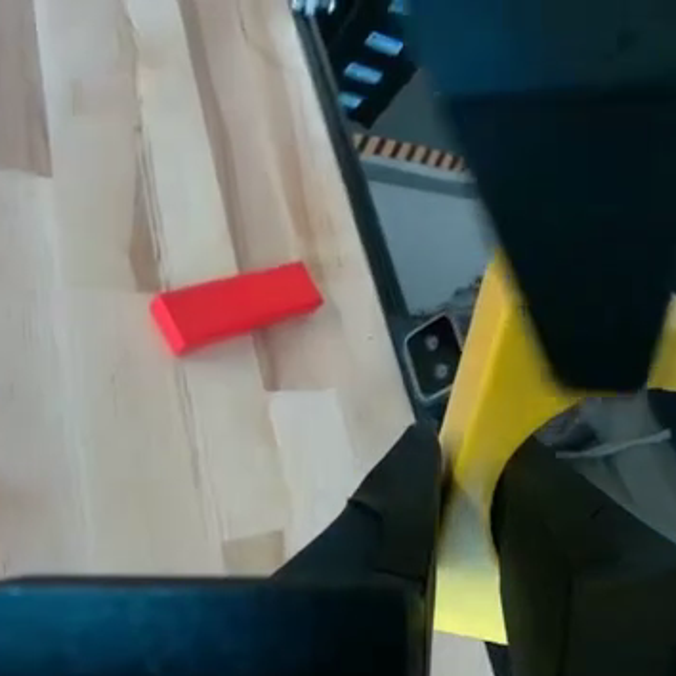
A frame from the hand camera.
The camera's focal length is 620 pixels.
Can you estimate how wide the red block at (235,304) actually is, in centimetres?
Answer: roughly 3.2 centimetres
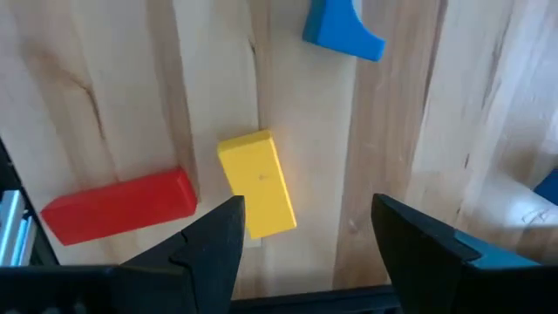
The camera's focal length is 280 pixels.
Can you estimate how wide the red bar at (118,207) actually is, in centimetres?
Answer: roughly 2.9 centimetres
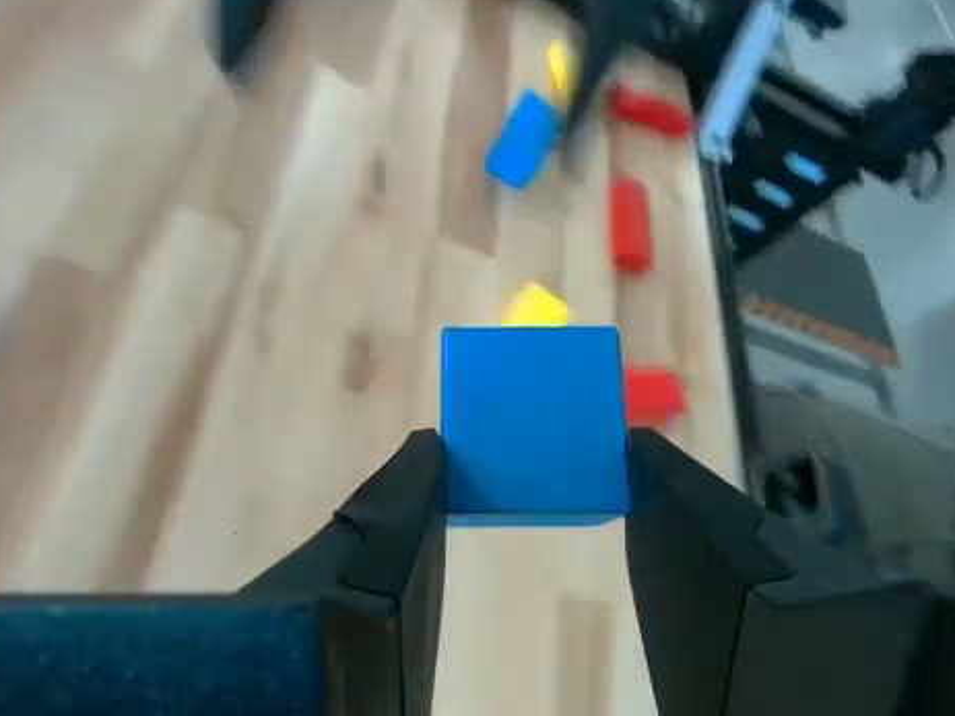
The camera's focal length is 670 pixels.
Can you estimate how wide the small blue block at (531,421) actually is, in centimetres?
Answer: roughly 2.9 centimetres
